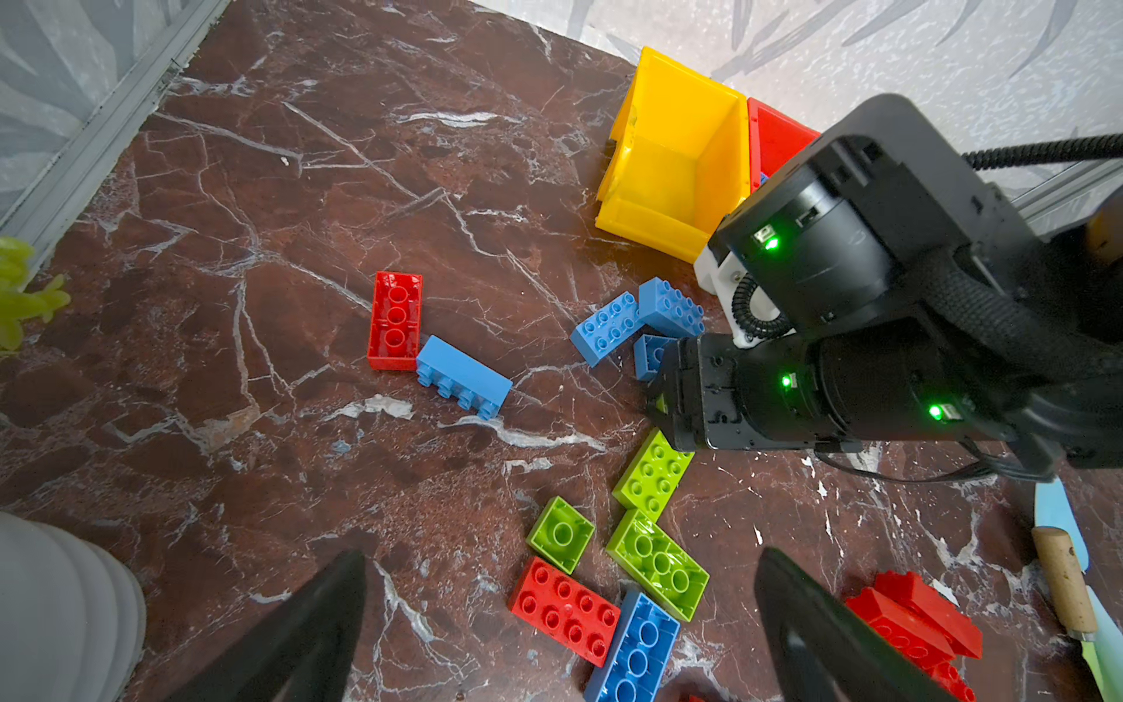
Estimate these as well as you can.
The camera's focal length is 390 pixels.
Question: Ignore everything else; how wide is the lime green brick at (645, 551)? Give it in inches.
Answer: I'd put it at 1.4 in.

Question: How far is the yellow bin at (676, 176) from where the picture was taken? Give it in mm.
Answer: That's 449 mm.

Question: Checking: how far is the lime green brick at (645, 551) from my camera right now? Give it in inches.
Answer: It's about 10.6 in away.

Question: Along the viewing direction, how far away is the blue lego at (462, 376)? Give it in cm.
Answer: Maybe 26.5 cm.

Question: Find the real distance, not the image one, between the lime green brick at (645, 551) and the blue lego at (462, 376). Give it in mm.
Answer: Roughly 167 mm.

